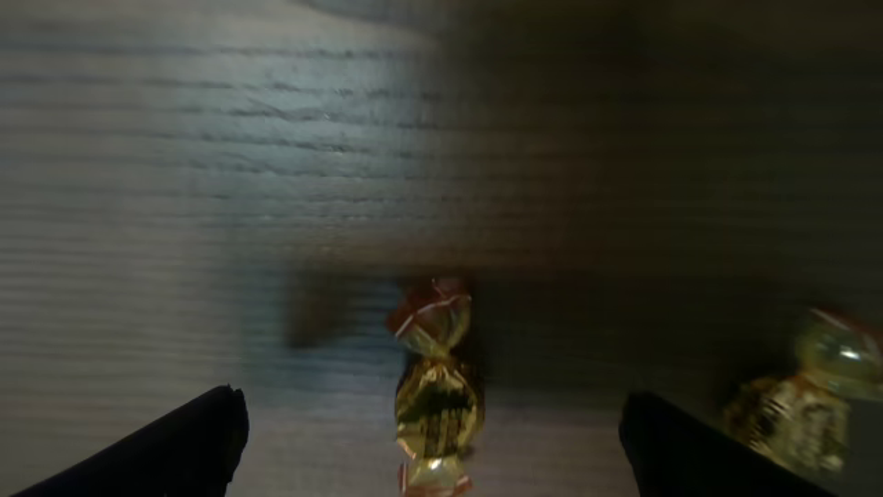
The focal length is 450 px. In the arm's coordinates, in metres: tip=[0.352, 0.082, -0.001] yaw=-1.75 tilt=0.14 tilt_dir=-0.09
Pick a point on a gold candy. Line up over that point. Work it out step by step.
Gold candy: at (438, 380)
Where the gripper would land: (440, 391)
Offset right in the picture: about -0.001 m
Offset up in the picture: about 0.003 m
Picture right, in the arm's axes = (cos(yaw), sin(yaw)) = (cos(-1.75), sin(-1.75)) = (-0.178, -0.984)
Picture up, in the arm's axes = (-sin(yaw), cos(yaw)) = (0.984, -0.178)
Move = offset right * picture right + offset up * picture up = -0.001 * (-0.178, -0.984) + 0.003 * (0.984, -0.178) = (0.003, 0.000) m
Target = tip + move = (0.352, 0.082) + (0.003, 0.000) = (0.355, 0.082) m
Distance to move = sqrt(0.003^2 + 0.000^2) = 0.003 m
Lined up before the move (within 0.02 m)? 0.003 < 0.02, so yes
